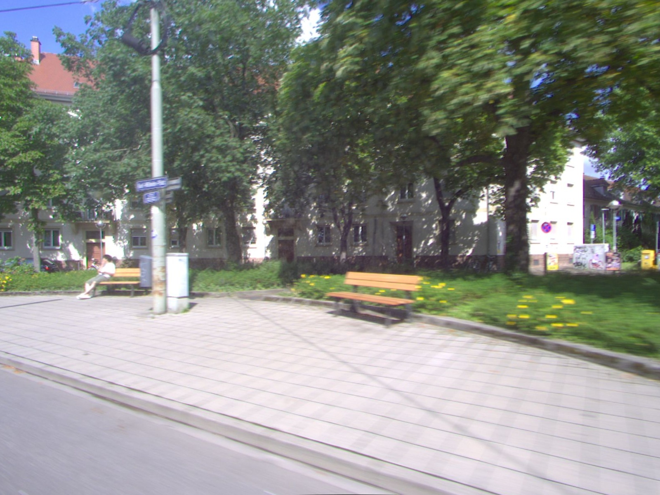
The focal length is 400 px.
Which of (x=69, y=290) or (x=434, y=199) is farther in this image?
(x=434, y=199)

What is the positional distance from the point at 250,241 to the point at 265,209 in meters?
7.52

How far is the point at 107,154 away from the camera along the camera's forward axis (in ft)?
43.6

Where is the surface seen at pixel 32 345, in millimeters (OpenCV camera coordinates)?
(-4849, 1542, 6809)

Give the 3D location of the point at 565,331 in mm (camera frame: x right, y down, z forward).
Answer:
(3137, 1071, 5251)

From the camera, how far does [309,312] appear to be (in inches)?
352

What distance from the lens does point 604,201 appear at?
4372cm

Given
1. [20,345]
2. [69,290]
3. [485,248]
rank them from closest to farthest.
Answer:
[20,345] < [69,290] < [485,248]

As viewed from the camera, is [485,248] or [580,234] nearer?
[485,248]

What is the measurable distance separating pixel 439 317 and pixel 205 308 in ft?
19.1

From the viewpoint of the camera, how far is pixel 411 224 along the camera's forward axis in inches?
1178

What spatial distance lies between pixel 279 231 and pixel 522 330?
28.8 m

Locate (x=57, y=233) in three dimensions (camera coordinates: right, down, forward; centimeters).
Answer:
(-2164, -106, 3323)

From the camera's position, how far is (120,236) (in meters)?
33.7

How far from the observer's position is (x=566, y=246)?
1240 inches

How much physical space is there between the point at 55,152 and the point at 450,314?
771 inches

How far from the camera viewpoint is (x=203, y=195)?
18568 mm

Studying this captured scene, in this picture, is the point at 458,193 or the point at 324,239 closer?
the point at 458,193

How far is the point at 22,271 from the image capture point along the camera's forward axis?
57.2ft

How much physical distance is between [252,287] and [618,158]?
127 ft

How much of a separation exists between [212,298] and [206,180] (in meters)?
9.57

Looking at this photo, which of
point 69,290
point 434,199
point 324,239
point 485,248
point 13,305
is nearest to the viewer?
point 13,305

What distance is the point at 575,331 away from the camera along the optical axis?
5.21 meters
